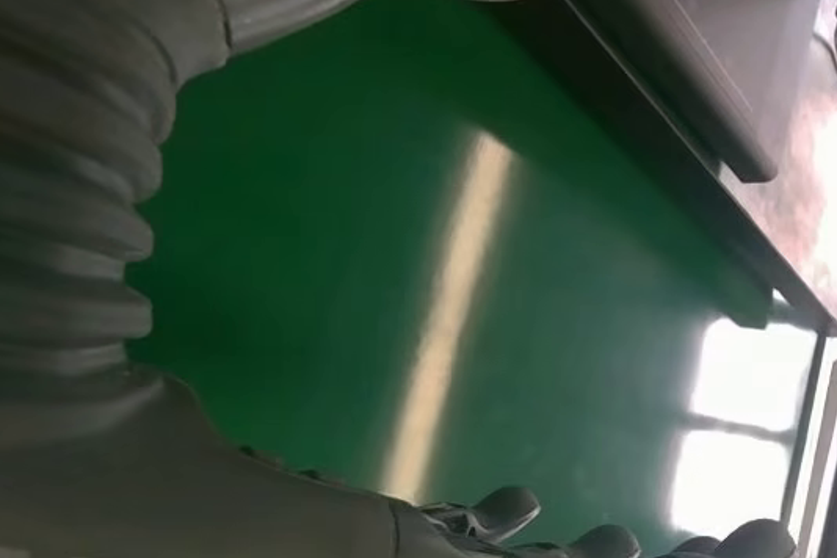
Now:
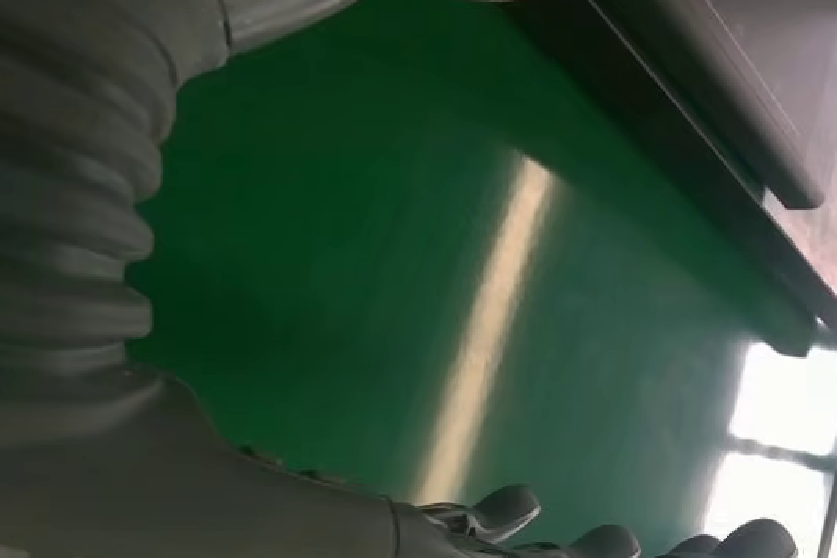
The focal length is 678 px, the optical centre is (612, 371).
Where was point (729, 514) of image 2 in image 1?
[691, 493]
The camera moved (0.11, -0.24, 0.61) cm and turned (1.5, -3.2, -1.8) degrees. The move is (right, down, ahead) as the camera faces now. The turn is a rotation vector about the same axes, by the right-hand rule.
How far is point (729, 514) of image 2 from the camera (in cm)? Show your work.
In image 1: (691, 493)
Lens distortion: small
With the camera's turn undone = (691, 493) rotated by (-1.5, 3.2, 1.8) degrees = (726, 516)
Shift in x = 726 - 729 = -3 px, too small to triangulate
Estimated depth ≈ 52.9 cm
